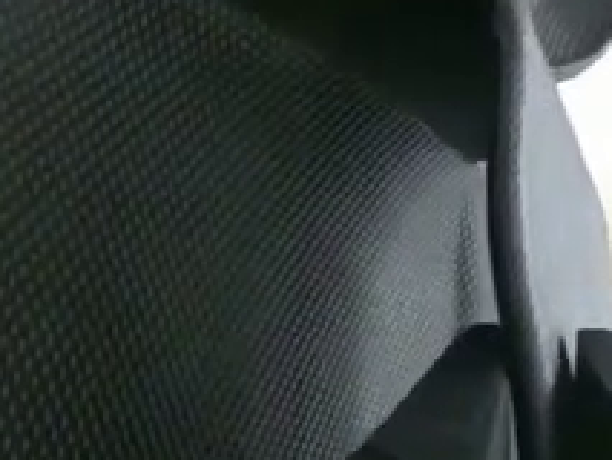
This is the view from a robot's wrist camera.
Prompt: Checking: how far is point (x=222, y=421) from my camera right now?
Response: 12.2 cm

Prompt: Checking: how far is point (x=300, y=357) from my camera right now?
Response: 13.0 cm

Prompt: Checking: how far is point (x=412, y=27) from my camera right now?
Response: 12.5 cm

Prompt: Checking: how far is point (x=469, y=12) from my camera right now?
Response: 11.7 cm

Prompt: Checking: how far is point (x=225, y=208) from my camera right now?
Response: 12.6 cm

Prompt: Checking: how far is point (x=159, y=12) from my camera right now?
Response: 12.4 cm

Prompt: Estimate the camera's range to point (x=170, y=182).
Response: 12.2 cm

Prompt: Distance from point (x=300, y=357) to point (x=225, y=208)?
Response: 2.3 cm

